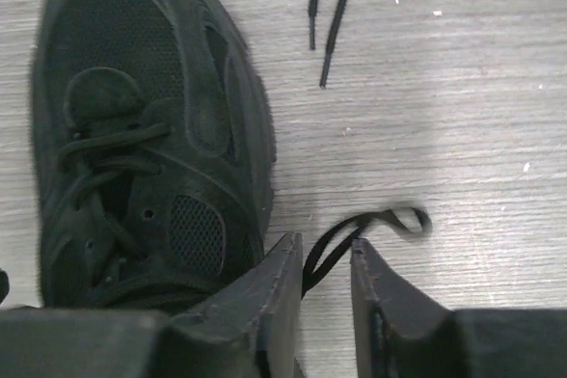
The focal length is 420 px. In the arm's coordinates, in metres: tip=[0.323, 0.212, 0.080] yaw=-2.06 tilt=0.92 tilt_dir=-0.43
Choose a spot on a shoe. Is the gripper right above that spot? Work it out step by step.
Shoe: pixel (155, 155)
Where the gripper would land: (337, 237)
Gap right in the picture ≈ -0.056 m
Gap up in the picture ≈ 0.031 m
Picture right, in the arm's axes = (cos(yaw), sin(yaw)) = (cos(-2.06), sin(-2.06)) = (-0.470, -0.883)
Picture up, in the arm's axes = (-sin(yaw), cos(yaw)) = (0.883, -0.470)
Move = gap right * picture right + gap up * picture up = -0.056 * (-0.470, -0.883) + 0.031 * (0.883, -0.470) = (0.054, 0.035) m
Goal = tip + move = (0.323, 0.212) + (0.054, 0.035) = (0.377, 0.247) m
Distance to move = sqrt(0.054^2 + 0.035^2) = 0.064 m
Lined up (within 0.02 m)? 0.064 >= 0.02, so no
